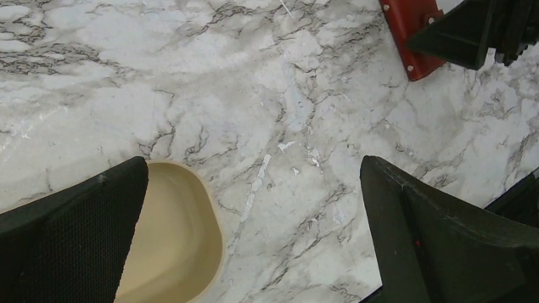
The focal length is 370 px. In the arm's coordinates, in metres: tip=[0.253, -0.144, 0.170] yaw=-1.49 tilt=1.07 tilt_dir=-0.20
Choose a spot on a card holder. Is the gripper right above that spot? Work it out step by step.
Card holder: at (412, 21)
Going straight down, the gripper lands at: (180, 165)
Offset right in the picture: about 0.257 m
Offset up in the picture: about 0.159 m
Picture right, in the arm's axes = (cos(yaw), sin(yaw)) = (cos(-1.49), sin(-1.49)) = (0.081, -0.997)
Picture up, in the arm's axes = (-sin(yaw), cos(yaw)) = (0.997, 0.081)
Move = offset right * picture right + offset up * picture up = 0.257 * (0.081, -0.997) + 0.159 * (0.997, 0.081) = (0.179, -0.243) m
Target = tip + move = (0.253, -0.144) + (0.179, -0.243) = (0.432, -0.387) m
Length of the move = sqrt(0.179^2 + (-0.243)^2) = 0.302 m
Lined up (within 0.02 m)? 0.302 >= 0.02, so no
